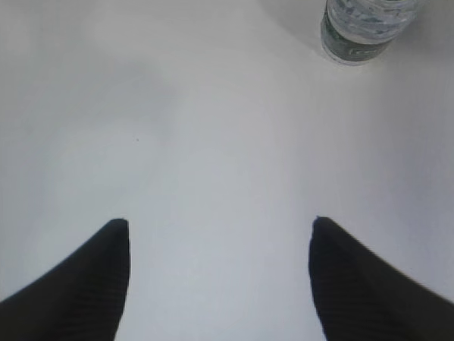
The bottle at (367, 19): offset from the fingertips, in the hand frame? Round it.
Roughly 4 inches right, 2 inches up and 6 inches forward.
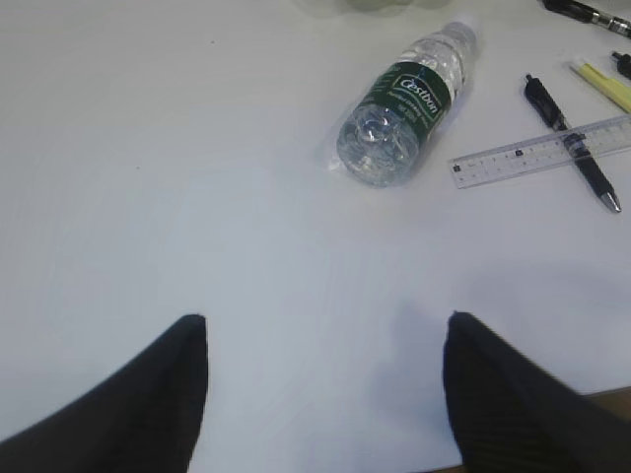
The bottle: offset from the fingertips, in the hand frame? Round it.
Roughly 2 inches right, 1 inch up and 10 inches forward.
